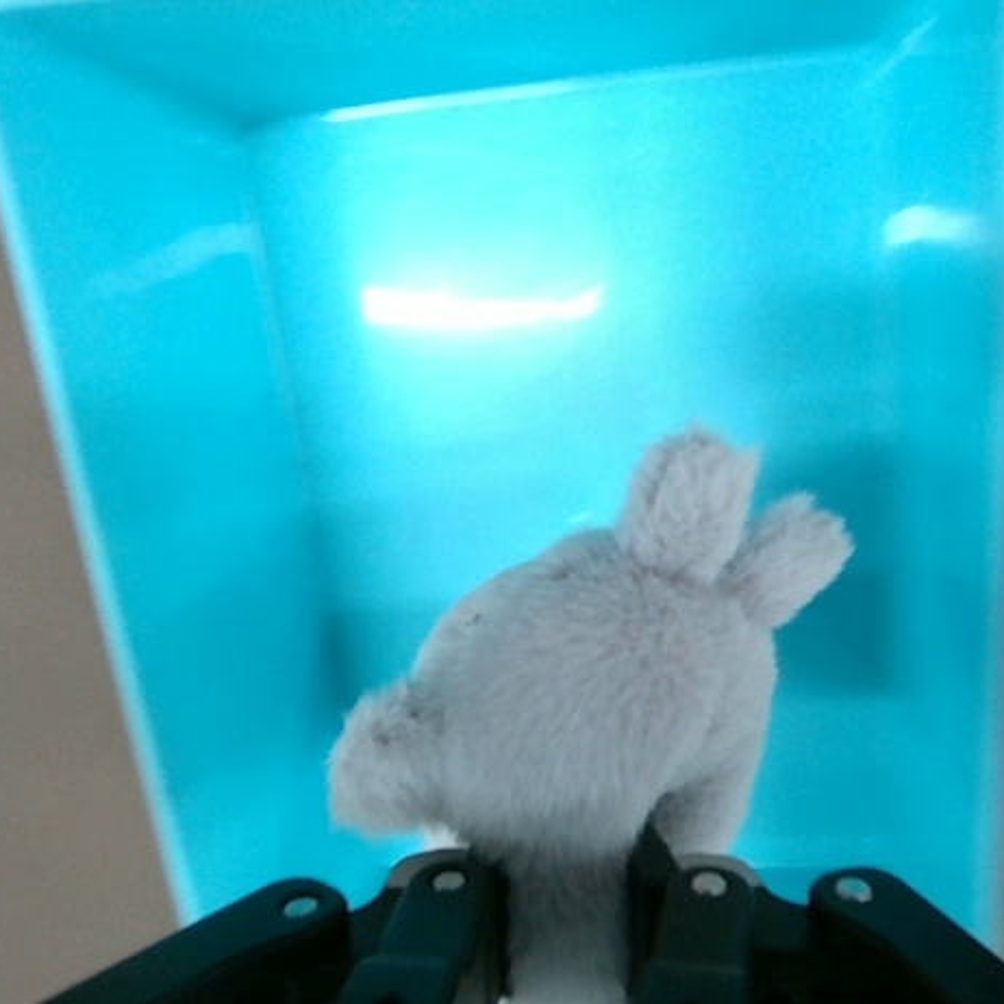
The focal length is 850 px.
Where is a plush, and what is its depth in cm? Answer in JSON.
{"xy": [583, 705], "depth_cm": 12.6}
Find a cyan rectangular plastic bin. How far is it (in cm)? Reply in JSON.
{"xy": [381, 272], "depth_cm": 29.6}
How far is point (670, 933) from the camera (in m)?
0.101
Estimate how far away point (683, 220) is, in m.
0.281
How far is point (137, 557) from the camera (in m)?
0.239
